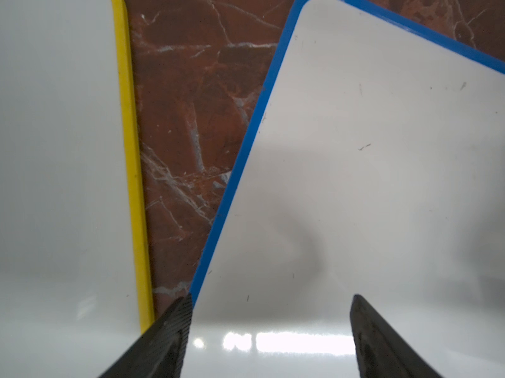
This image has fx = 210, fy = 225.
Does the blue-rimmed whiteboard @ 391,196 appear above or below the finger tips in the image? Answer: The blue-rimmed whiteboard @ 391,196 appears above the finger tips in the image.
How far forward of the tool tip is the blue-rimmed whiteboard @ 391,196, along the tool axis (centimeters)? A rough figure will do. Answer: Around 5 cm forward.
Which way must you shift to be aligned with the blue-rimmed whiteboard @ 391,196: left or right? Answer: Right, that's it.
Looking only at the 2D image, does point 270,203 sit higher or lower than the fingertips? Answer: In the 2D image, point 270,203 appears higher than the fingertips.
